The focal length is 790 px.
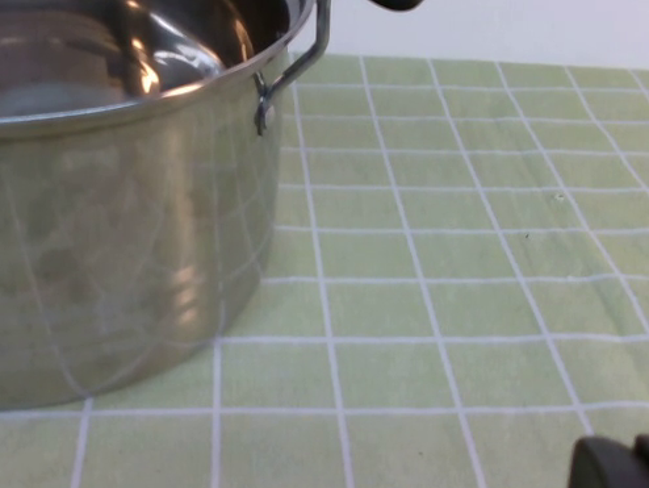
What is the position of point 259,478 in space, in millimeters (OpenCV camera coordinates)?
(-23, 84, 284)

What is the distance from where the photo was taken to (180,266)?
28.8 centimetres

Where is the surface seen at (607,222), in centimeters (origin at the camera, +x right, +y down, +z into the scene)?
(15.3, -1.1, 43.8)

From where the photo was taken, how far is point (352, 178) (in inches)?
17.53

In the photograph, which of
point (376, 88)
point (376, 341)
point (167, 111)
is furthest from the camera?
point (376, 88)

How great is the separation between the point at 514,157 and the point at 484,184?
4.0 centimetres

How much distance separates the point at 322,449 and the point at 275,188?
0.110 meters

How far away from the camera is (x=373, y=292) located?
0.371 metres

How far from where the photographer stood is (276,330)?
34.5 cm

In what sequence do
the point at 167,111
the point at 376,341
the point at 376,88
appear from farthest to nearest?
the point at 376,88, the point at 376,341, the point at 167,111

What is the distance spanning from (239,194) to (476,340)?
0.428ft

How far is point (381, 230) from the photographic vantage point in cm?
41.0

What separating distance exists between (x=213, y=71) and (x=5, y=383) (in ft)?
0.600

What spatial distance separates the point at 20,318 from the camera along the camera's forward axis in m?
0.265

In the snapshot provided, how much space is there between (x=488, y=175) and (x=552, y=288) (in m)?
0.097

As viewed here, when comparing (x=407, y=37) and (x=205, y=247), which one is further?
(x=407, y=37)

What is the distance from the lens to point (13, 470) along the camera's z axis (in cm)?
27.6

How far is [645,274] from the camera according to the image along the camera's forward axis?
406 mm

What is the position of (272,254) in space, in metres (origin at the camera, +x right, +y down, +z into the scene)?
(-0.025, 0.005, 0.385)

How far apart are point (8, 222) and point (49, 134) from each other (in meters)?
0.034

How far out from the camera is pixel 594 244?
422 mm

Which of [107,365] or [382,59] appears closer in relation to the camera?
[107,365]

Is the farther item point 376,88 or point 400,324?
point 376,88
